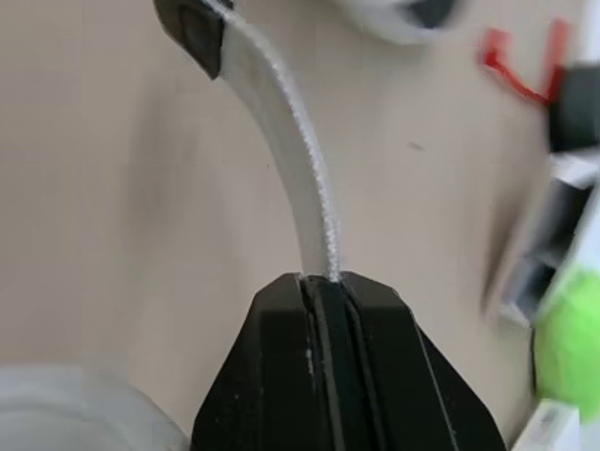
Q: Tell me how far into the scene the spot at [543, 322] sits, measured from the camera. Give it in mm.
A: around 391mm
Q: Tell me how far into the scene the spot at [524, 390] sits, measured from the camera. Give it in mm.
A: around 377mm
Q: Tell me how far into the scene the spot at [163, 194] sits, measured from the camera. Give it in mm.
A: around 134mm
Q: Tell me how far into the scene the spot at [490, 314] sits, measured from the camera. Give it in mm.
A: around 325mm
